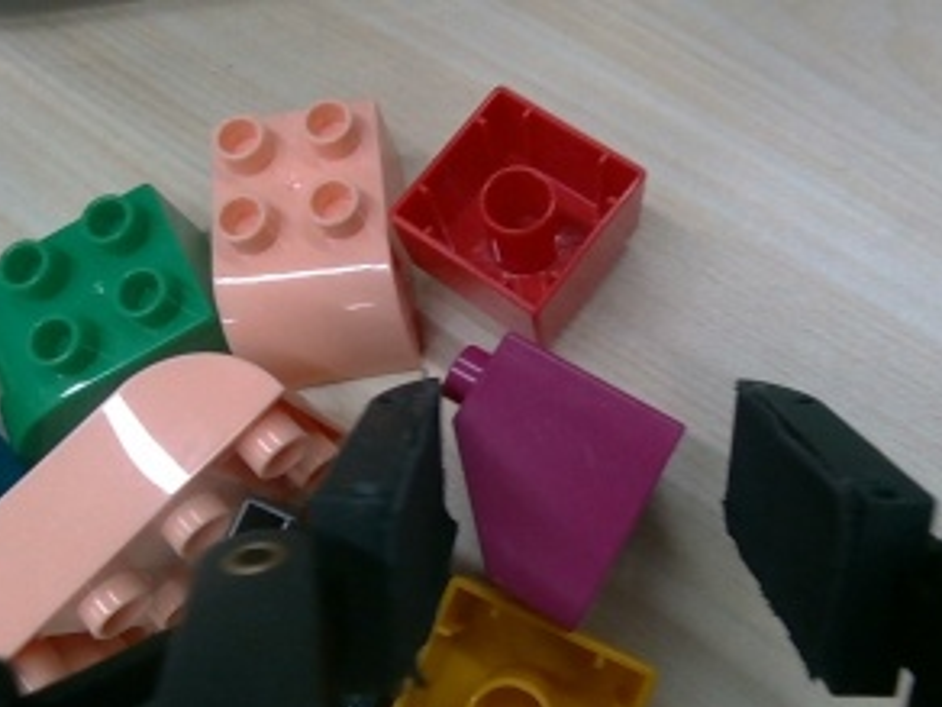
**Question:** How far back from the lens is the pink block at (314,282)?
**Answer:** It's 5 inches away.

